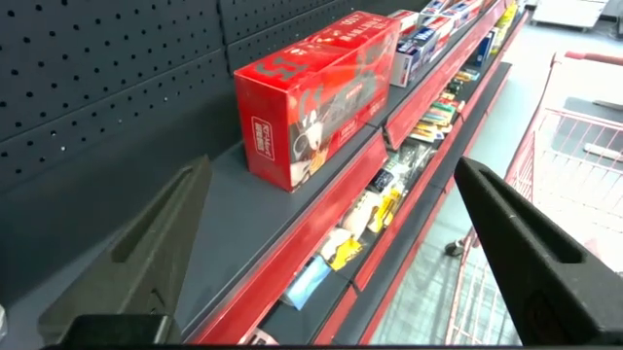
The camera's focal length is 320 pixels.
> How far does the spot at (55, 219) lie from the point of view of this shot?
34.9 centimeters
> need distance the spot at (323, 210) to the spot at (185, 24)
39.4 centimeters
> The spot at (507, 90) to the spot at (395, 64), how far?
228.8 centimeters
